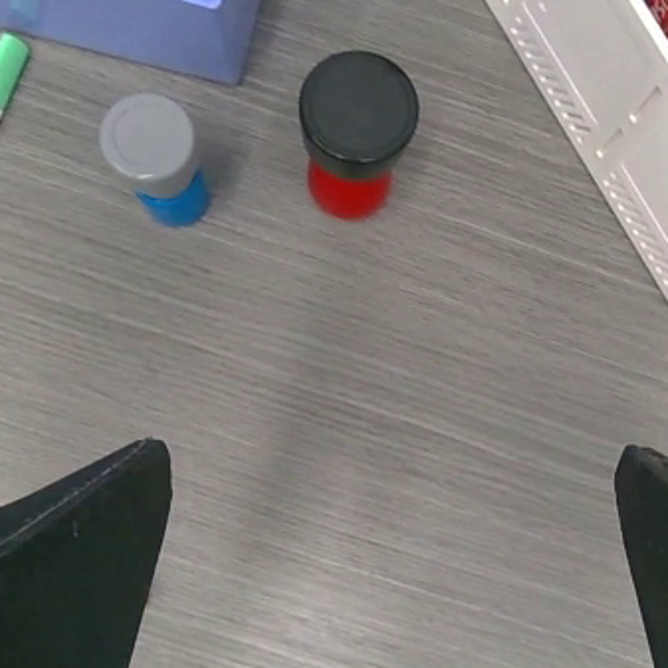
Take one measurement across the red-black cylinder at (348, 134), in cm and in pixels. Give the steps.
True span: about 3.7 cm
Opposite edges: (304, 134), (413, 134)
Span in the image = 413 - 304 = 109 px
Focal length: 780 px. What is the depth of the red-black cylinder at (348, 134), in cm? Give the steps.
Depth = focal length * true span / span in the image = 780 * 3.7 / 109 = 26.5 cm
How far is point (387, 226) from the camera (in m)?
0.338
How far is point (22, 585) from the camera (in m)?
0.092
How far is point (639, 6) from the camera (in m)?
0.265
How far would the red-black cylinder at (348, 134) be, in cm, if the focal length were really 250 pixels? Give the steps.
Depth = focal length * true span / span in the image = 250 * 3.7 / 109 = 8.5 cm
